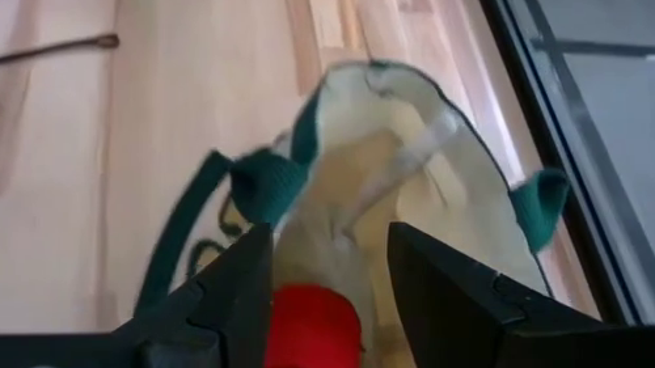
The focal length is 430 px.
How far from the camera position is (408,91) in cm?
18.6

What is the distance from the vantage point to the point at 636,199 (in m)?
1.620

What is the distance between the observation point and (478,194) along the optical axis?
0.180 metres

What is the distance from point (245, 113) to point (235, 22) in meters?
0.089

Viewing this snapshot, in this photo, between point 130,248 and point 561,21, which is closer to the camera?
point 130,248

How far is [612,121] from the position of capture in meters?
1.757

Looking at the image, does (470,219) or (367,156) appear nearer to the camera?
(470,219)

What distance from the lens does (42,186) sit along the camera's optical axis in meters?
0.258

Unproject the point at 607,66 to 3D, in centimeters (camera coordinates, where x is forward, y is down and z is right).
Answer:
(189.0, -50.8, 120.1)

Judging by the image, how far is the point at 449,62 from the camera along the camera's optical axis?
1.302 ft

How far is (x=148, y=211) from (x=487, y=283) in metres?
0.242

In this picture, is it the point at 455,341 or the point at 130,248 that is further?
the point at 130,248

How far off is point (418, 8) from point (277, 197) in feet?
1.102

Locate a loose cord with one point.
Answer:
(20, 56)

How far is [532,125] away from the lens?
38.6 cm

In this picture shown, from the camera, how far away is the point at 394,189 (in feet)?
0.694

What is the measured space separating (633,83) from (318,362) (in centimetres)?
221.6

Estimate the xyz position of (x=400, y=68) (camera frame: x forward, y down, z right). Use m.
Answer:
(0.185, -0.050, 0.031)
